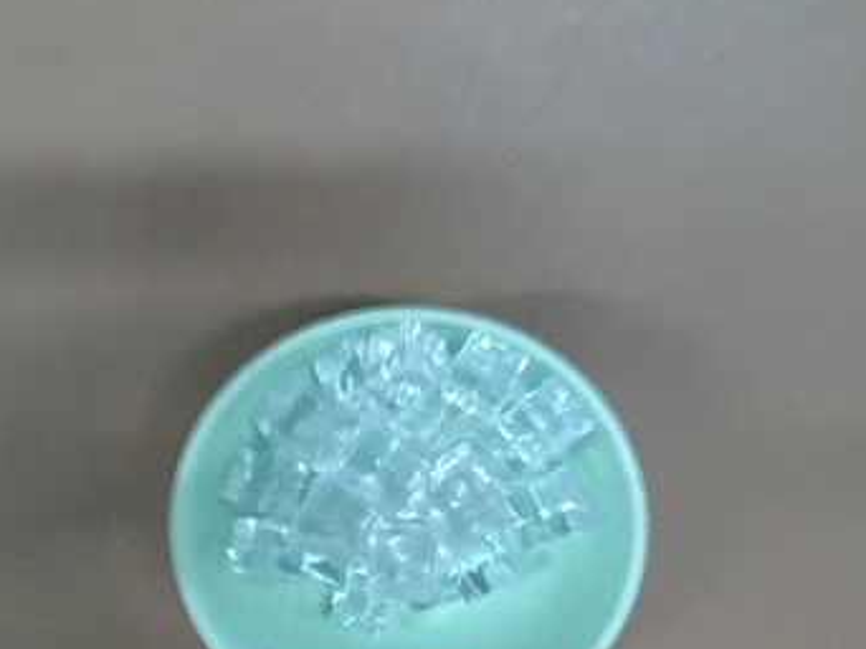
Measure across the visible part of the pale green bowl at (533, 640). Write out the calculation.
Actual span ≈ 13.4 cm
Edges: (192, 438), (639, 578)
Span in pixels = √((639 − 192)² + (578 − 438)²) = 468 px
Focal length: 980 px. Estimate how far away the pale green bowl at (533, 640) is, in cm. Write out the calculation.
Depth = focal length × actual span ÷ span in pixels = 980 × 13.4 ÷ 468 = 28.1 cm
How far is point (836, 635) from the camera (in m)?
0.34
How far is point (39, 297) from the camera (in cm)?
32.1
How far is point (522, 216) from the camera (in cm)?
31.3
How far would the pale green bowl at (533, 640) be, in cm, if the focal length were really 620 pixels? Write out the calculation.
Depth = focal length × actual span ÷ span in pixels = 620 × 13.4 ÷ 468 = 17.8 cm
